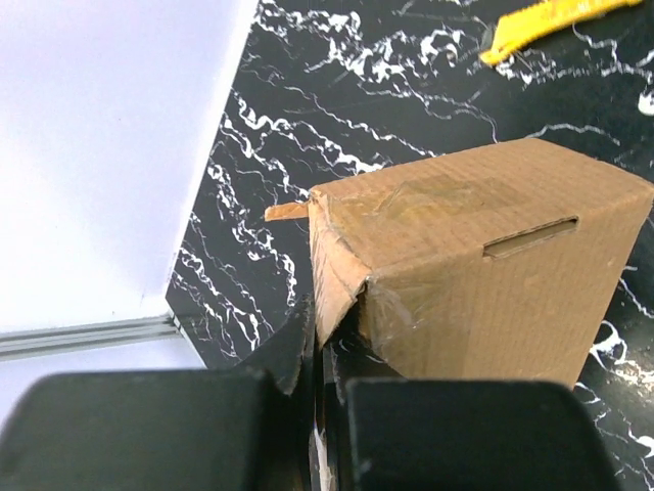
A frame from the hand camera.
| farther item, the box seen at 480,261 vs the knife seen at 542,18 | the knife |
| the spot at pixel 502,107 depth from viewpoint | 324 mm |
| less depth (the spot at pixel 593,128 vs the spot at pixel 130,55) | the spot at pixel 593,128 |
| the spot at pixel 555,101 range from camera | 297 mm |
